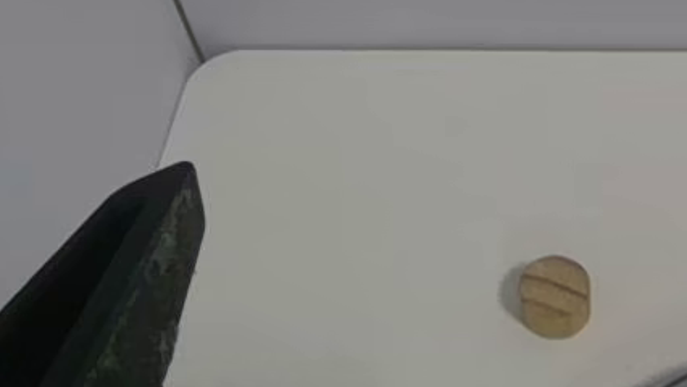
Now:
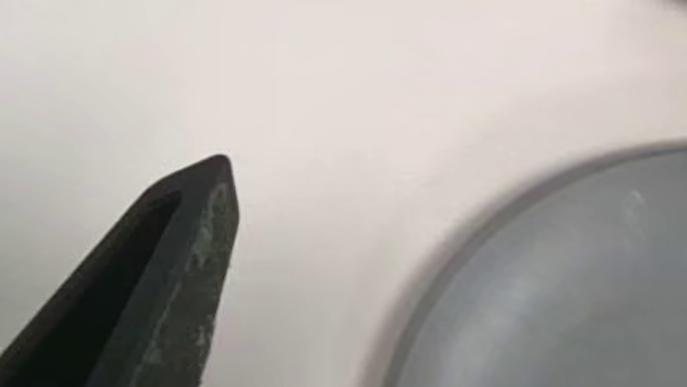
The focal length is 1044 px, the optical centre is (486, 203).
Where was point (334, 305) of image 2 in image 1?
out of view
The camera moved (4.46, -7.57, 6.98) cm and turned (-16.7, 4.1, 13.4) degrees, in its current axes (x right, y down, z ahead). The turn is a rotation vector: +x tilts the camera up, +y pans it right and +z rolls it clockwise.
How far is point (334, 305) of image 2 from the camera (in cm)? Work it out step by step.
In image 1: out of view, so can't triangulate
Depth ≈ 37.9 cm
